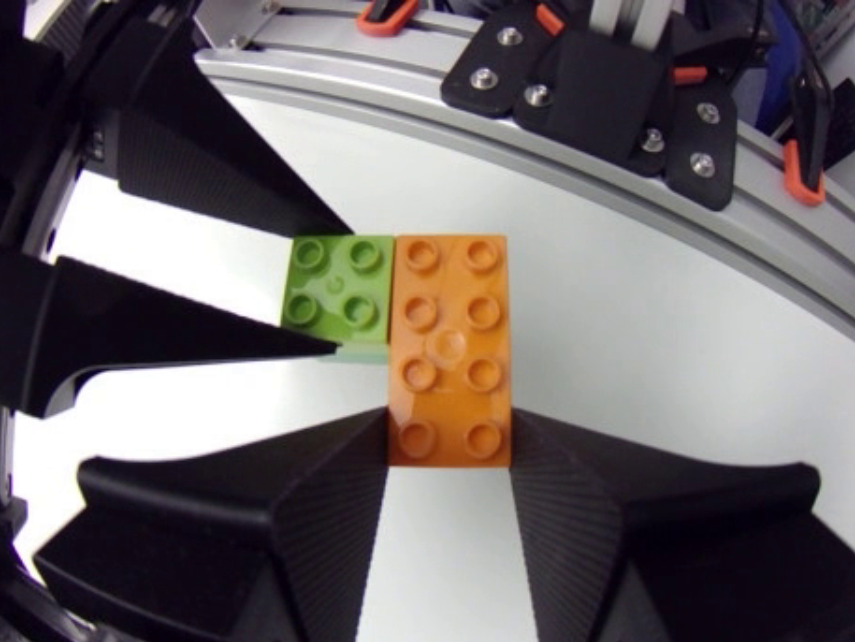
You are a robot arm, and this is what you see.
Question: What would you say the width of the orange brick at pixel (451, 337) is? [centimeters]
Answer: Around 3.2 cm across.

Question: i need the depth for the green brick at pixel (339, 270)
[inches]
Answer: I'd say 4.7 in.

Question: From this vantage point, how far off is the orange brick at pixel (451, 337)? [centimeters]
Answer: Maybe 11.3 cm.

